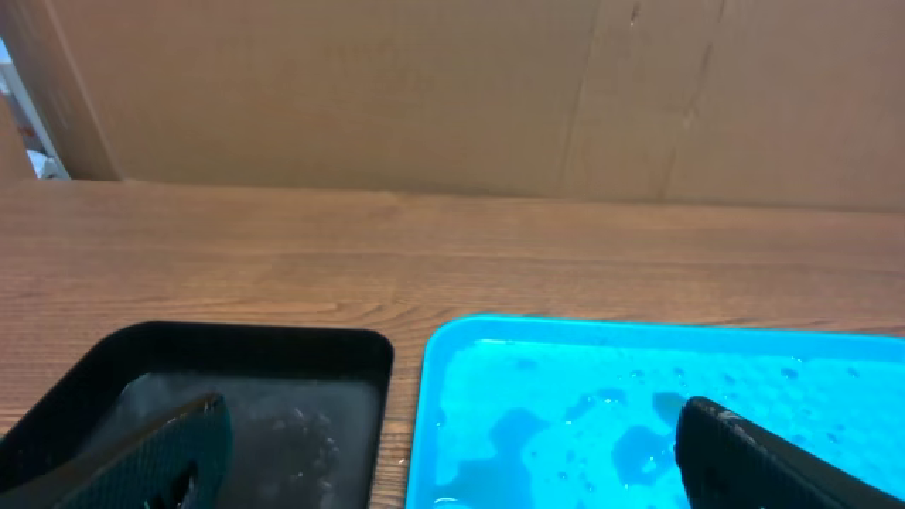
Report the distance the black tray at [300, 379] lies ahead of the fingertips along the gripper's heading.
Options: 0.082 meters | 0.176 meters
0.176 meters
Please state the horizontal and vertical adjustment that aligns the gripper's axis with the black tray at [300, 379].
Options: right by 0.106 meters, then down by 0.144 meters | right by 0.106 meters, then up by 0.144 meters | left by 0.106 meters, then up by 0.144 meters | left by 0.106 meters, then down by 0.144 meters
left by 0.106 meters, then down by 0.144 meters
